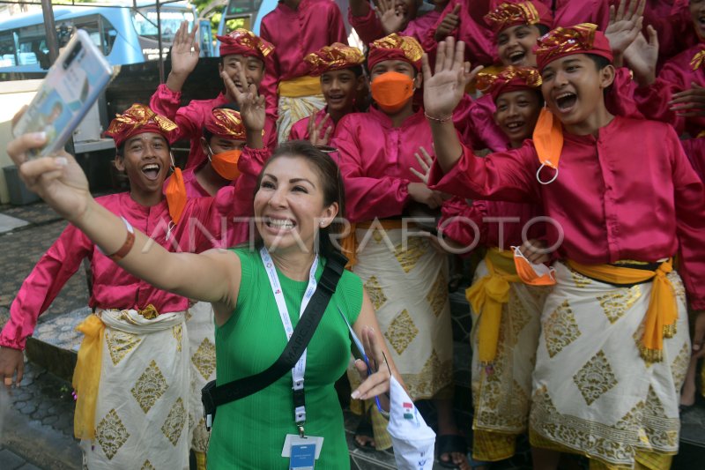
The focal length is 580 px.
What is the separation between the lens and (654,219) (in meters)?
2.53

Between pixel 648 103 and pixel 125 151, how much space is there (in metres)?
2.56

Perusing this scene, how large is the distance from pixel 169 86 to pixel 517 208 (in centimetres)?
245

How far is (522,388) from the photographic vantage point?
10.2 ft

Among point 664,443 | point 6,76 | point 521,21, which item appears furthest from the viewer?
point 6,76

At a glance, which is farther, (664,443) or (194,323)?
(194,323)

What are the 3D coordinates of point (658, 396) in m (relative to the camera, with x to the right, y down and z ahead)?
(1.35, 0.71, 2.57)

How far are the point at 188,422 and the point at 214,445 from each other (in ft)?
4.29

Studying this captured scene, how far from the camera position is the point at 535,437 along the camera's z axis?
9.68 ft

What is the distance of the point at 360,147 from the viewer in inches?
134

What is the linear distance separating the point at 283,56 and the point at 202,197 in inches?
69.4

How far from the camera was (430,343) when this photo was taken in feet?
11.0

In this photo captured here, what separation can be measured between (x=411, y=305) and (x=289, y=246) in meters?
1.55

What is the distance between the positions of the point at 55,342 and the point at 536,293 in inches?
144

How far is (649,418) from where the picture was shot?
2.61 metres

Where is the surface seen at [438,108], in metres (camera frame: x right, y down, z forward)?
(0.34, -0.50, 2.32)

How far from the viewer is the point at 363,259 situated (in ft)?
11.1

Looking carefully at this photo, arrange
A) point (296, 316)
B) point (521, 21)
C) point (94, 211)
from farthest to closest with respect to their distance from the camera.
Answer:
point (521, 21)
point (296, 316)
point (94, 211)

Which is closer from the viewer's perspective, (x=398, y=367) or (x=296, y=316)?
(x=296, y=316)

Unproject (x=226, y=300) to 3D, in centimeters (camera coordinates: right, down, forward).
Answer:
(-39, 20, 181)

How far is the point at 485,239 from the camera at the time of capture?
10.4 feet

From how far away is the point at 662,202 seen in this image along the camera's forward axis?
8.26 feet
